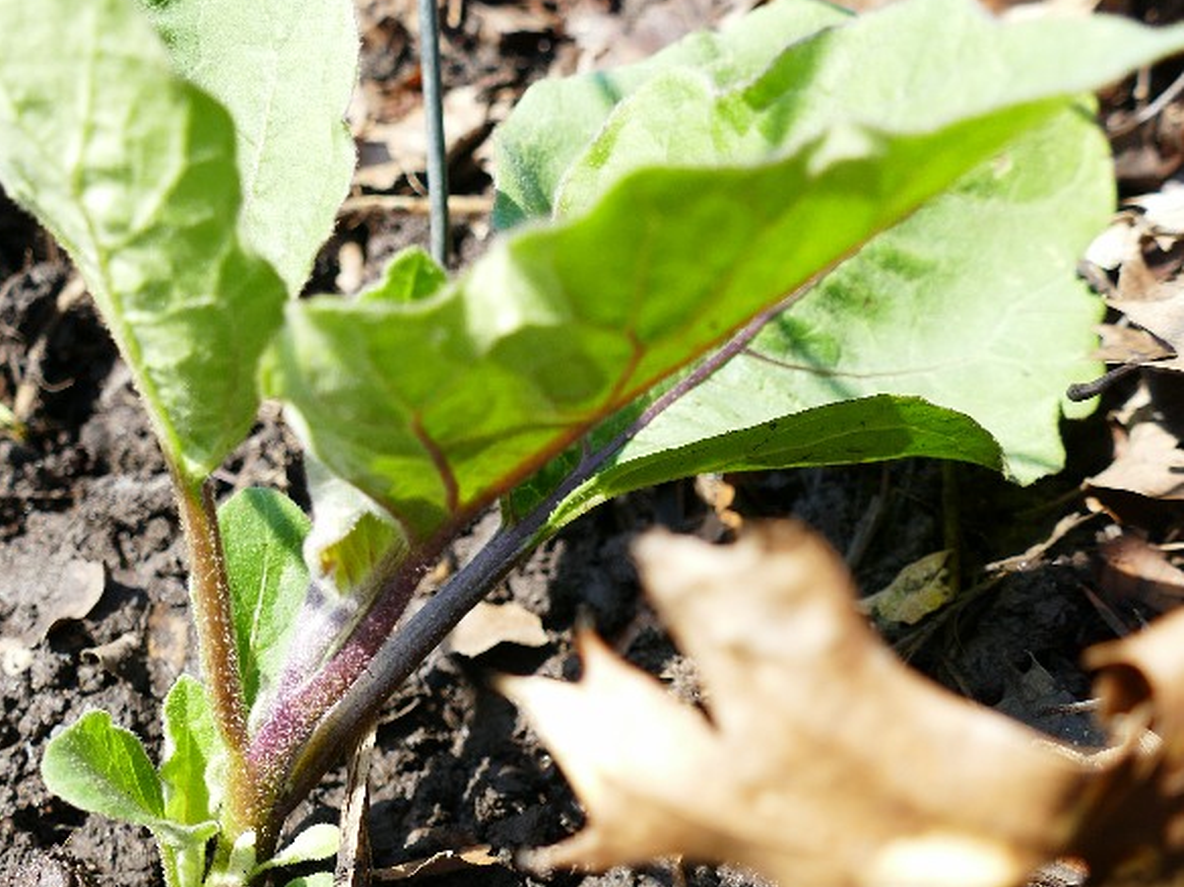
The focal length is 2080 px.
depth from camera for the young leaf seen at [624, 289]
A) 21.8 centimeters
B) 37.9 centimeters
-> A
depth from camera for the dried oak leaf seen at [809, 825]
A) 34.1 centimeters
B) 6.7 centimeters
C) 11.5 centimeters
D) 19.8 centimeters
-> D
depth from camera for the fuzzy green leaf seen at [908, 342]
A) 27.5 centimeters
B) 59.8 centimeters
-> A
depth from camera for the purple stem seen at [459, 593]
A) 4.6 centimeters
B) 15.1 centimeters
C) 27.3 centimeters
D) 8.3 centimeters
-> C
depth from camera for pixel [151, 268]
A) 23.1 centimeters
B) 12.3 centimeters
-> A
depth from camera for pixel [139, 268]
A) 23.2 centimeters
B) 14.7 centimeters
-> A
